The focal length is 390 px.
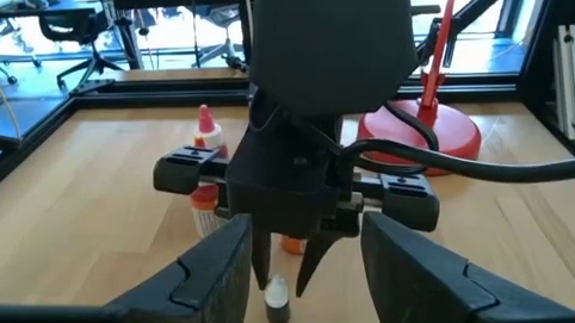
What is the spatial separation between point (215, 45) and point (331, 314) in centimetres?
269.3

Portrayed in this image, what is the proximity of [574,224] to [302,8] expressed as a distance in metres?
0.382

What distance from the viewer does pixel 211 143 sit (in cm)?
35.6

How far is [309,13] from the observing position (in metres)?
0.145

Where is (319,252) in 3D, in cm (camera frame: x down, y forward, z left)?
(6.1, 26.3, -2.1)

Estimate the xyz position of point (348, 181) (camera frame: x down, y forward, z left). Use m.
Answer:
(0.010, 0.198, -0.031)

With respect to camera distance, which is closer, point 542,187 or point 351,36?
point 351,36

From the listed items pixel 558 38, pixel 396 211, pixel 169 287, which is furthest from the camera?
pixel 558 38

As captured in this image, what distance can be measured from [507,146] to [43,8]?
6.228ft

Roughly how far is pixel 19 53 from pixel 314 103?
406.1 centimetres

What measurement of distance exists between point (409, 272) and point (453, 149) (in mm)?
416

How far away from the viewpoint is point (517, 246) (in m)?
0.365

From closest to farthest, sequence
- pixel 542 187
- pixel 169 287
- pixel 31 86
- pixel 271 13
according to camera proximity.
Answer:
pixel 169 287, pixel 271 13, pixel 542 187, pixel 31 86

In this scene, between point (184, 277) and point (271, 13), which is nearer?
point (184, 277)

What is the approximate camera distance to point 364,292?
32.7 centimetres

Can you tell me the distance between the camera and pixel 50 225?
40.2 centimetres

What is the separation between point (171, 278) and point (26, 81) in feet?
12.460

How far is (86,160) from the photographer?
510mm

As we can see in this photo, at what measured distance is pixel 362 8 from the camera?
0.145m

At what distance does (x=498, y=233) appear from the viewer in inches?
14.97

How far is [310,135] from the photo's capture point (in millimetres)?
200

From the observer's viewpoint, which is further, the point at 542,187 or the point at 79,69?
the point at 79,69

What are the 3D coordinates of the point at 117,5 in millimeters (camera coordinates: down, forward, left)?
(-375, 899, 408)
